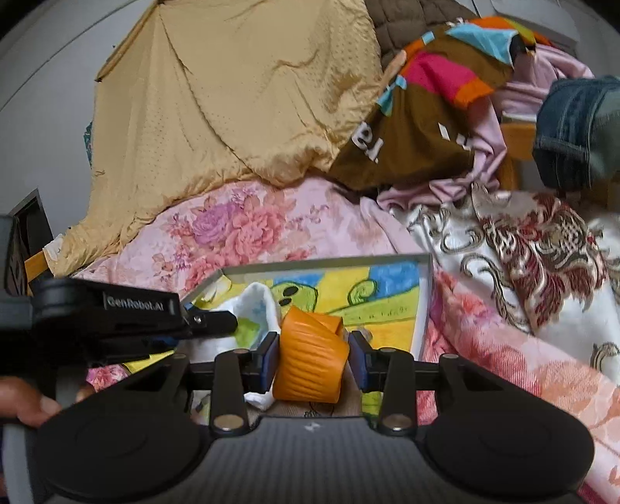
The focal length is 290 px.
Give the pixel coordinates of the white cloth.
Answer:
[261,300]

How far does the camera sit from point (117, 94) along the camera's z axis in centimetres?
82.6

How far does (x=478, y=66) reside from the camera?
0.316 m

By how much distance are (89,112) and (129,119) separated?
35.5 cm

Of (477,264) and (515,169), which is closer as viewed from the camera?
(477,264)

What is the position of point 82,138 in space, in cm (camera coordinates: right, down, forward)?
(-109.6, -62.1, 92.9)

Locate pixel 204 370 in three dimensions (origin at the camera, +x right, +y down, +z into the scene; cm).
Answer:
(-3.7, 3.5, 8.9)

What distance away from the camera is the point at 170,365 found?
81mm

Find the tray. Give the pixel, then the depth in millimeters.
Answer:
(424, 302), 282 millimeters

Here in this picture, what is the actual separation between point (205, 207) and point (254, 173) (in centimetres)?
14.4

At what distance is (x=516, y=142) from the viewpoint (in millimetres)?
318

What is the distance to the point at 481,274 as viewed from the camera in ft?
0.818

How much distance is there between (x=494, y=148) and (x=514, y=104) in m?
0.089

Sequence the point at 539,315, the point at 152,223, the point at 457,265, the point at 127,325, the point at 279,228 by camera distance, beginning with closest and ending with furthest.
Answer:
the point at 127,325, the point at 539,315, the point at 457,265, the point at 279,228, the point at 152,223

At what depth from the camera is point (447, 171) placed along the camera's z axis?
372 mm

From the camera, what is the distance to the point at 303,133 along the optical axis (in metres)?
0.674

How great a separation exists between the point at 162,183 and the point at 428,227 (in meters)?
0.696

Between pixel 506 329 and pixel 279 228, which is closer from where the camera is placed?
pixel 506 329

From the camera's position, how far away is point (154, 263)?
0.576 meters
